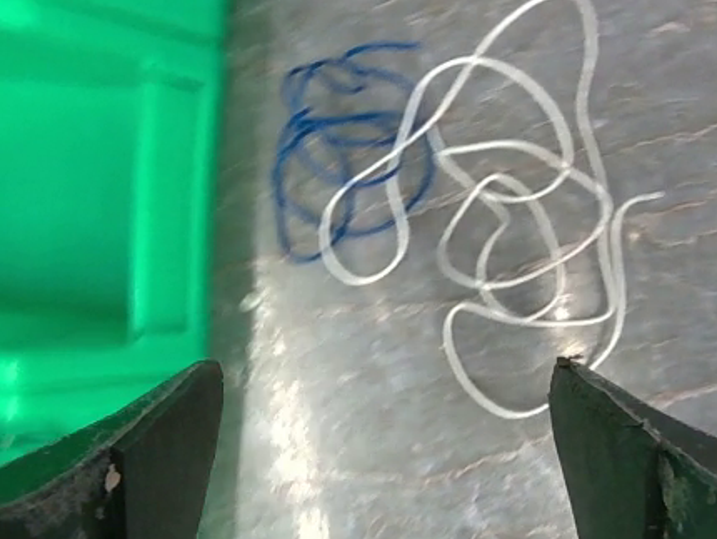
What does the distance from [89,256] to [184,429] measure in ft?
0.605

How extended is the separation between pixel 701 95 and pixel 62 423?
0.257 metres

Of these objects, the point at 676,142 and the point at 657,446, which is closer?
the point at 657,446

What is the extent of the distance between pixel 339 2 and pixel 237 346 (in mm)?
146

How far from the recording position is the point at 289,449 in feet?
0.911

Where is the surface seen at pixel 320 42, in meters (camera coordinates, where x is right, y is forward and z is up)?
(-0.015, 0.266, 0.090)

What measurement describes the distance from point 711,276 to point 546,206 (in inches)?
2.72

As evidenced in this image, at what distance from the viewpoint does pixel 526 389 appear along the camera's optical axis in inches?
10.19

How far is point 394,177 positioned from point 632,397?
16.2 centimetres

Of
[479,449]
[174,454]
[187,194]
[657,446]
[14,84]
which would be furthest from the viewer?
[14,84]

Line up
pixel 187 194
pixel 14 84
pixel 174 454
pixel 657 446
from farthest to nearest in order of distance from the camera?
pixel 14 84 → pixel 187 194 → pixel 174 454 → pixel 657 446

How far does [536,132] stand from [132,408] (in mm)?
191

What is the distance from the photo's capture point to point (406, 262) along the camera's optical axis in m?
0.265

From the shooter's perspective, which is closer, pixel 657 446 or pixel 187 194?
pixel 657 446

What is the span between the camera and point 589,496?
0.393 ft

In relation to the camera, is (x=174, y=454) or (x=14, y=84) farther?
(x=14, y=84)

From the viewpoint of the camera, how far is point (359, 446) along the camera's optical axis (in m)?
0.272

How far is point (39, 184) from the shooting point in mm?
288

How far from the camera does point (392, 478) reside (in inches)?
10.64

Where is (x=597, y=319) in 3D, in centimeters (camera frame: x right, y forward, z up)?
(9.4, 25.0, -2.0)

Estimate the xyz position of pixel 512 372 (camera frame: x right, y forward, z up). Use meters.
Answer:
(0.063, 0.259, -0.042)

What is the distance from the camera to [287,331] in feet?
0.901

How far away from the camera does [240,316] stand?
0.912ft
